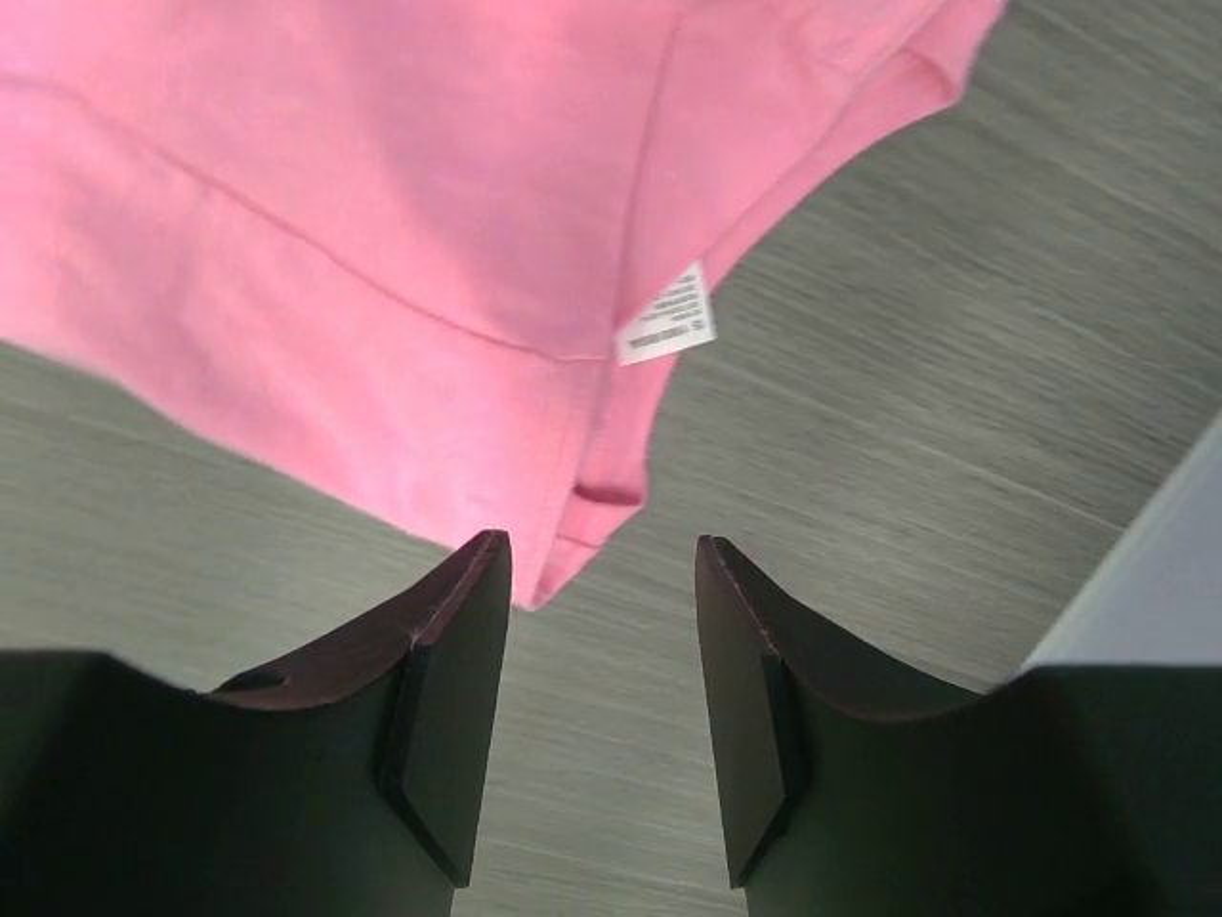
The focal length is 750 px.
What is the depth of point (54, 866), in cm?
3.3
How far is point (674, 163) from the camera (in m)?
0.21
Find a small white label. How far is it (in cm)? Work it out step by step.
Location: (676, 323)
Endpoints: (628, 325), (708, 300)
Apparent size = √((708 - 628)² + (325 - 300)²) = 84 px
Actual size ≈ 2.6 cm
Depth = focal length × actual size / apparent size = 750 × 2.6 / 84 = 23.2 cm
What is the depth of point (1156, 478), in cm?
28.0
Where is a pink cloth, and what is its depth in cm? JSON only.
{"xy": [358, 234], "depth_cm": 21.3}
